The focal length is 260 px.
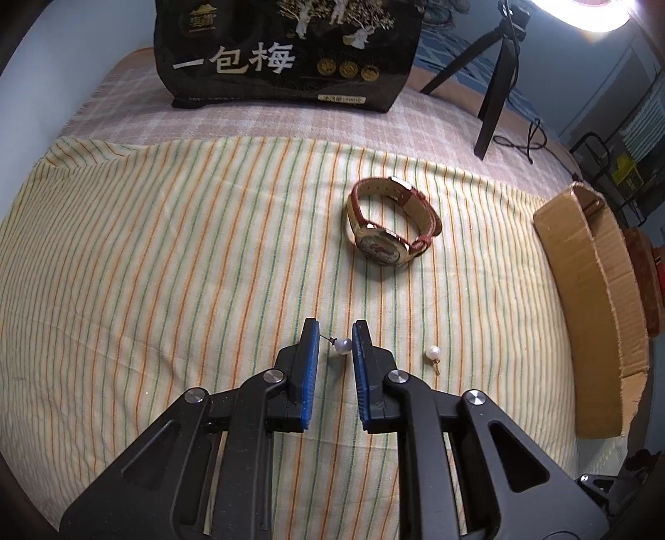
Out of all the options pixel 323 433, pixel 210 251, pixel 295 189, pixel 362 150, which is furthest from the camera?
pixel 362 150

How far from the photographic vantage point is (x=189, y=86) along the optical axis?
0.557 feet

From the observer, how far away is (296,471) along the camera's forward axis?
0.098 metres

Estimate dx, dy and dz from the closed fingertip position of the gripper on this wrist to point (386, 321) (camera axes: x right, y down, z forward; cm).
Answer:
(3.1, -0.1, 1.1)

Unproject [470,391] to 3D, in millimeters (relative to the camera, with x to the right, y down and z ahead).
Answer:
(44, 42, 67)

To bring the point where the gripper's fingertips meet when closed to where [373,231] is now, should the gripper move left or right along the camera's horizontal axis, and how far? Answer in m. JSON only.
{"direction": "right", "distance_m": 0.023}

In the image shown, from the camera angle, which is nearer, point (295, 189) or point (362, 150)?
point (295, 189)

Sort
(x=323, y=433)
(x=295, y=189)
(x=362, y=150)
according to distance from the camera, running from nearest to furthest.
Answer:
(x=323, y=433)
(x=295, y=189)
(x=362, y=150)

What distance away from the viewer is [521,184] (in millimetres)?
240

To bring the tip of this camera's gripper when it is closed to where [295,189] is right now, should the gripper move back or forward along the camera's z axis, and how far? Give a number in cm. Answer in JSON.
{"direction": "forward", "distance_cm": 3.4}

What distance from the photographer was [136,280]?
0.119 m

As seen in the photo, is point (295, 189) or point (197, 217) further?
point (295, 189)

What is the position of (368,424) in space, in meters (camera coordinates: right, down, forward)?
(0.011, 0.048, 0.065)

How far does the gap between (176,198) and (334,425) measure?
0.548ft

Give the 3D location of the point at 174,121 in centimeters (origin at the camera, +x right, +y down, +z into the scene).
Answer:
(-14.6, -13.0, 17.7)

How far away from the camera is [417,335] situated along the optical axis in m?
0.141

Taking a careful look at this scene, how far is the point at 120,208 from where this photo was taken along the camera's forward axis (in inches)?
5.18

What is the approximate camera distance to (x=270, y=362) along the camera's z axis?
12.0 centimetres

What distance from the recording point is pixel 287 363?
8.8cm

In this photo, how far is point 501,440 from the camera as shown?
0.048 meters

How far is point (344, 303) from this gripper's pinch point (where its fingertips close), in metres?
0.018

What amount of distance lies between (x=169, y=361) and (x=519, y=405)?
0.231 m

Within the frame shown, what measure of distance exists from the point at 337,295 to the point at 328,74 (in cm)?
19.2

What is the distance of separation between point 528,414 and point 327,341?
0.560 feet

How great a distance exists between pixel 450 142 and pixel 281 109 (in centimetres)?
17.8

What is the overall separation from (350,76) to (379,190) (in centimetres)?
12.1

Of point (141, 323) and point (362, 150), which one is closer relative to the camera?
point (141, 323)
